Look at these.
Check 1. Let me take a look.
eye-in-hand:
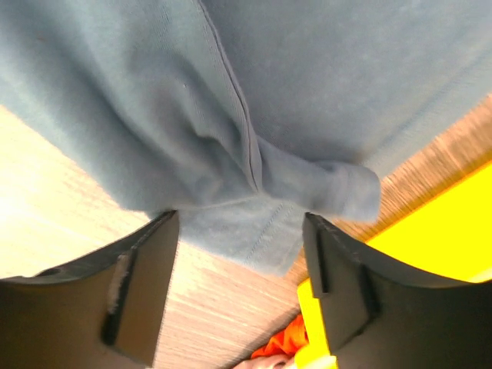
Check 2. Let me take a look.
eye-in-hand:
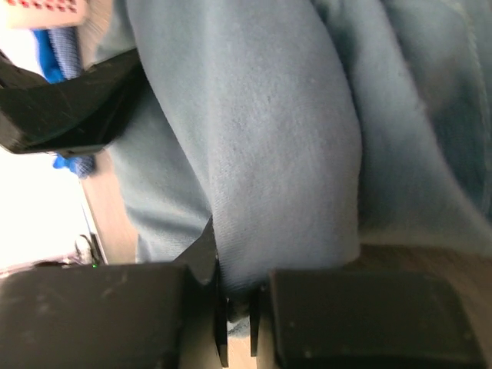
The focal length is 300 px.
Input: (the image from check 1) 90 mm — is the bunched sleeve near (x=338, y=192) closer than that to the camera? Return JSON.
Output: {"answer": false}
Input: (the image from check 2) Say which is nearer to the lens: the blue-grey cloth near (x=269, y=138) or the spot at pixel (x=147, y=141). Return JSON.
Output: {"answer": "blue-grey cloth near (x=269, y=138)"}
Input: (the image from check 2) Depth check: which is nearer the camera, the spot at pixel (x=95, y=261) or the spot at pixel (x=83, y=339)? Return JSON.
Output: {"answer": "spot at pixel (x=83, y=339)"}
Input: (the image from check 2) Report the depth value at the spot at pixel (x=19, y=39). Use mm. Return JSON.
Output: {"answer_mm": 584}
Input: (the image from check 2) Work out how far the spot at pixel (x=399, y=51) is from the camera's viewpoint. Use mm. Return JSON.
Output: {"answer_mm": 91}
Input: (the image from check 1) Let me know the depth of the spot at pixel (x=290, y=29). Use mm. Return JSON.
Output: {"answer_mm": 125}
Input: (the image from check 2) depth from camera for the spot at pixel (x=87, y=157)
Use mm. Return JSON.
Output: {"answer_mm": 537}
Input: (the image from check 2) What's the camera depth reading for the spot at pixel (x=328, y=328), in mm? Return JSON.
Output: {"answer_mm": 30}
